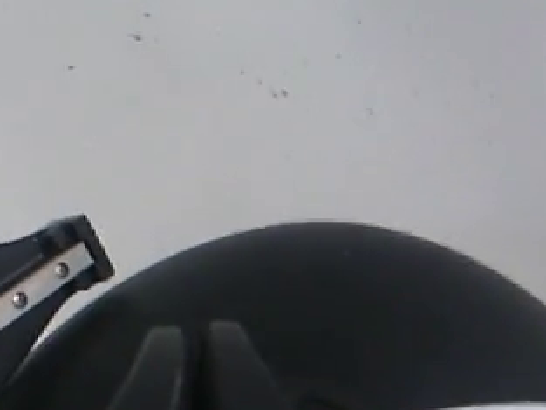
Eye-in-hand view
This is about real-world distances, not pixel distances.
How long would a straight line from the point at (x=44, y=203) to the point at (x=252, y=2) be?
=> 35.4 centimeters
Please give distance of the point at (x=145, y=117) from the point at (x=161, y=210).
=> 10.1 centimeters
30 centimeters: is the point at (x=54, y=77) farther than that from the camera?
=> yes
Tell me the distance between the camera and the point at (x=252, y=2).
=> 62.0 centimeters
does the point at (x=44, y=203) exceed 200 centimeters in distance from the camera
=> no
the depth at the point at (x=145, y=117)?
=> 73.0 centimeters
